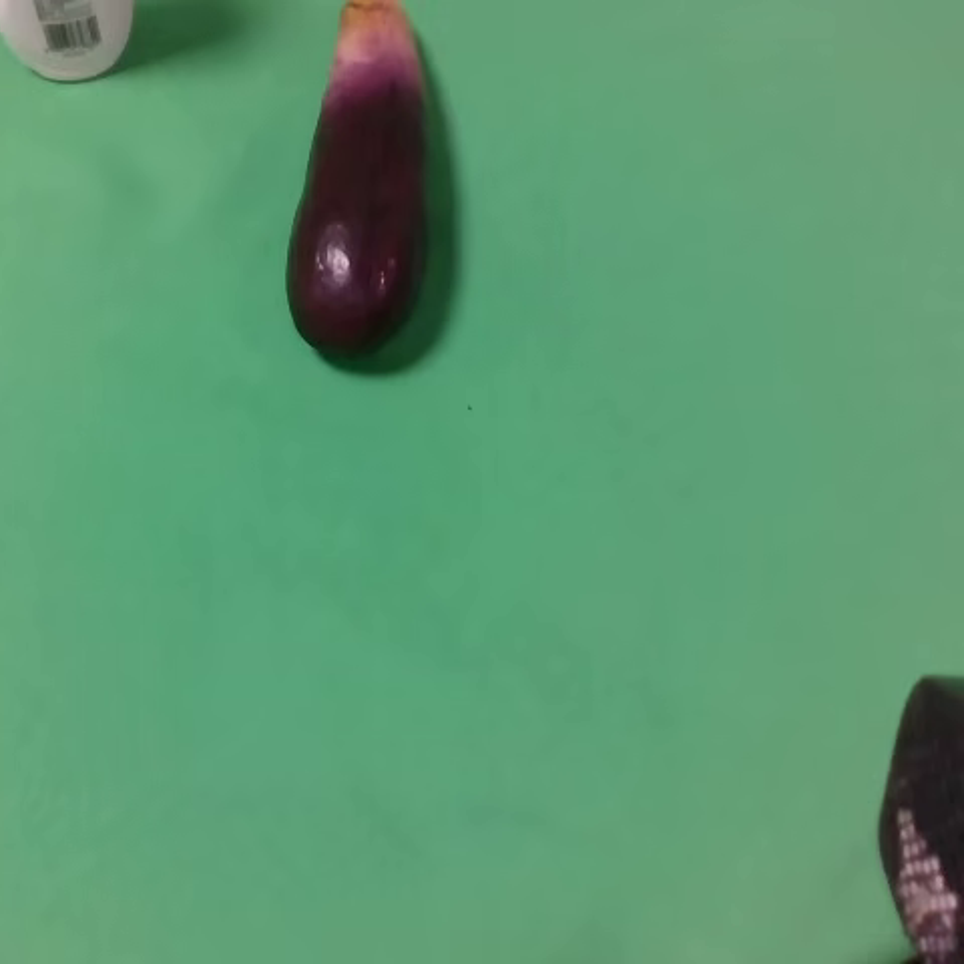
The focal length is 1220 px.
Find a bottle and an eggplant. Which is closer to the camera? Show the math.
Bottle: pixel (65, 39), depth ≈ 43.0 cm
Eggplant: pixel (358, 235), depth ≈ 37.2 cm
Depths: 37.2 < 43.0
Closer: eggplant
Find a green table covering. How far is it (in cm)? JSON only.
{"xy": [511, 647], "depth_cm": 35.2}
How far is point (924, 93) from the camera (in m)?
0.447
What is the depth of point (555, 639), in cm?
35.3
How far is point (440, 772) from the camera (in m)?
0.335
